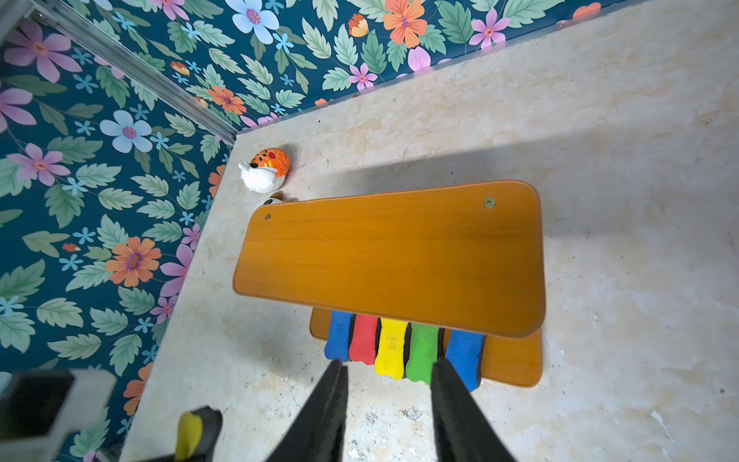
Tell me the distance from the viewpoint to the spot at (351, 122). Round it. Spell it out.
fifty-one centimetres
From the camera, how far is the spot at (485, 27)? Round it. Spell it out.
forty-two centimetres
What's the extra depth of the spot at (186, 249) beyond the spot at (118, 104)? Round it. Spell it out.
eleven centimetres
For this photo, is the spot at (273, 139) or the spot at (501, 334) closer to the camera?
the spot at (501, 334)
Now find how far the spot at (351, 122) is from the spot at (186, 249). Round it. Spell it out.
fifty-six centimetres
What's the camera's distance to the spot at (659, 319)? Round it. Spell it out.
twenty-two centimetres
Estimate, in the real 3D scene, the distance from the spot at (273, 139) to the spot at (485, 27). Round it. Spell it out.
forty-nine centimetres
